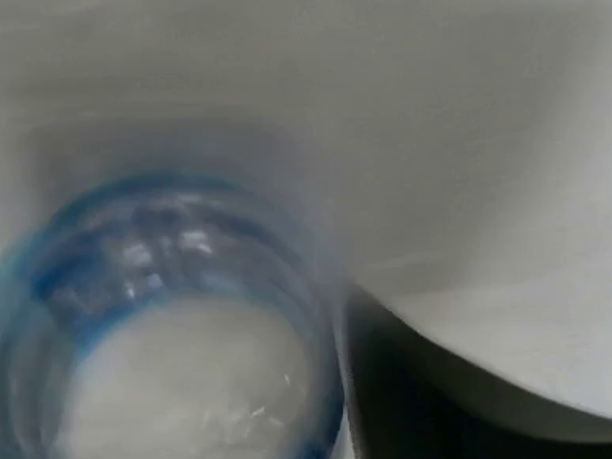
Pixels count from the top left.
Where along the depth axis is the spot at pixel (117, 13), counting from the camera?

around 3.4 in

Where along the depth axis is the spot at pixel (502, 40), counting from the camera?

around 3.9 in

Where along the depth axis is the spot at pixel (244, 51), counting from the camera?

around 3.7 in

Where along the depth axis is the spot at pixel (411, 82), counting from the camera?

around 4.1 in

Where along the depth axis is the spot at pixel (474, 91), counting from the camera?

around 4.2 in

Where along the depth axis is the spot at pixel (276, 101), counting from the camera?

around 4.0 in

